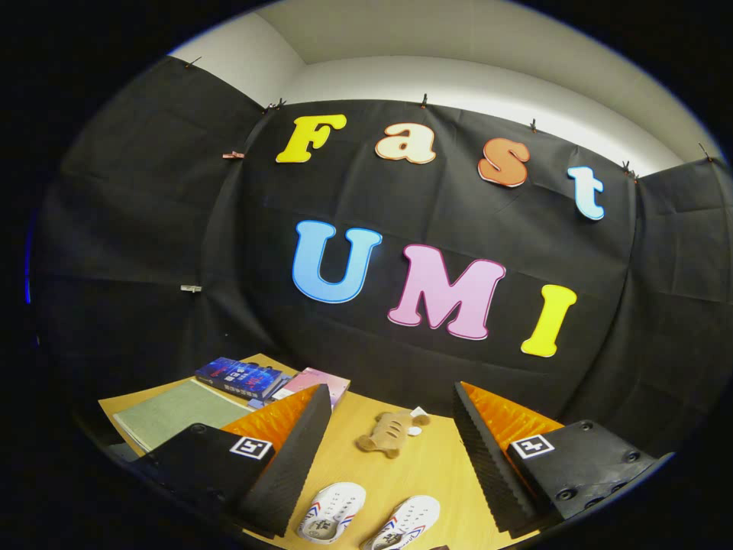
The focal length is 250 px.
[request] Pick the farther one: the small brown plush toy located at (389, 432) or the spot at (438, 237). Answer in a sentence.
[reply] Out of the small brown plush toy located at (389, 432) and the spot at (438, 237), the one further from the camera is the spot at (438, 237).
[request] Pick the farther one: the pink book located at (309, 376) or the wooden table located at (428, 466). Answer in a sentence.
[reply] Out of the pink book located at (309, 376) and the wooden table located at (428, 466), the one further from the camera is the pink book.
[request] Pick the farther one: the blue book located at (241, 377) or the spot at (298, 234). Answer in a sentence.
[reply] Out of the blue book located at (241, 377) and the spot at (298, 234), the one further from the camera is the spot at (298, 234).
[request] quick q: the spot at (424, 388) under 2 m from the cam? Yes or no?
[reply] Yes.
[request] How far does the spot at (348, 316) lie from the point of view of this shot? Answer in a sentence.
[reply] From where the picture was taken, the spot at (348, 316) is about 94.6 cm away.
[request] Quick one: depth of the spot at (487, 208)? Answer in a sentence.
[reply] From the viewpoint of this photo, the spot at (487, 208) is 80.2 cm away.
